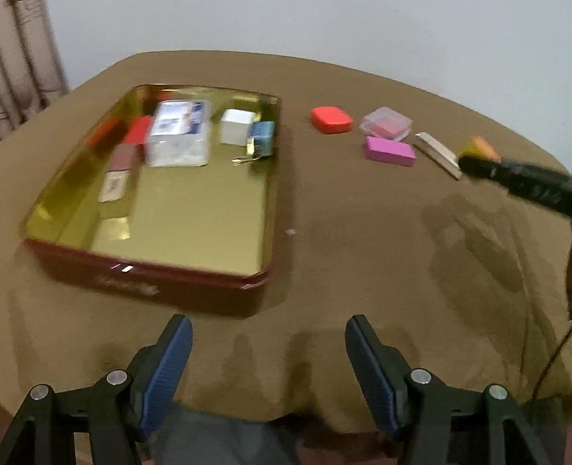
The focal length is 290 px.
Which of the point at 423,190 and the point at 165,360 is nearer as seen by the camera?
the point at 165,360

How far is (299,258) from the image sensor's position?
0.231 m

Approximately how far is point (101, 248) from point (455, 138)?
52.2 cm

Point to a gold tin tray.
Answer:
[196,208]

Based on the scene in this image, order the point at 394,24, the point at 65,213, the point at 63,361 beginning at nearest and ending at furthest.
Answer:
the point at 63,361, the point at 65,213, the point at 394,24

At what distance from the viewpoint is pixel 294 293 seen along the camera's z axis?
0.697 feet

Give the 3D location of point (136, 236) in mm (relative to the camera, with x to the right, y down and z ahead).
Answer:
(-127, 3, 221)

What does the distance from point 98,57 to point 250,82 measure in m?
0.555

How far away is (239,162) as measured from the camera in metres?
0.294

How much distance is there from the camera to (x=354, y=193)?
11.27 inches

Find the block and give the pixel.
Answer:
(478, 146)

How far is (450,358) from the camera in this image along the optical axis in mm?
189

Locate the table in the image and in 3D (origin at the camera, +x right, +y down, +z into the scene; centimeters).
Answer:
(365,232), at (7.3, 0.0, 25.7)

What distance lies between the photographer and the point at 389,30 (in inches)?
18.47

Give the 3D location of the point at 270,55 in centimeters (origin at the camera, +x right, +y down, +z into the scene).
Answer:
(-3.0, -39.1, 55.0)

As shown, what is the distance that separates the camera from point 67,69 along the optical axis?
1.952 ft

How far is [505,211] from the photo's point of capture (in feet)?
1.026

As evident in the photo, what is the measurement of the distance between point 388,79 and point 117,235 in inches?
23.69

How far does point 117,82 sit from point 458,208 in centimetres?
59.8

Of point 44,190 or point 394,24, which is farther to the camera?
point 394,24
